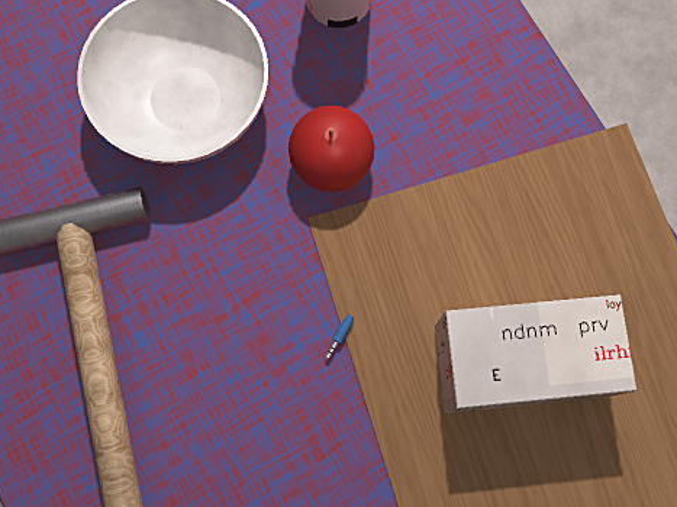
- Does the bowl at column 173, row 76 lie farther from the camera than the box at column 534, row 354? Yes or no?
= Yes.
- Does the surface at column 500, row 391 lie farther from the camera than the surface at column 416, row 319? Yes or no?
= No.
- Does the surface at column 467, row 396 lie farther from the camera than the surface at column 518, row 294? Yes or no?
= No.
- depth from camera for the hammer at column 102, row 397
Use centimetres. Roughly is fine. Digits only.
= 59
- Depth of the surface at column 492, row 335 from the viewer (centimetres)? Roughly is fine. Digits only.
= 55
- Work out how far the surface at column 664, row 312 is from the camera's viewpoint. Use centimetres. Roughly is fine. Digits only.
= 63
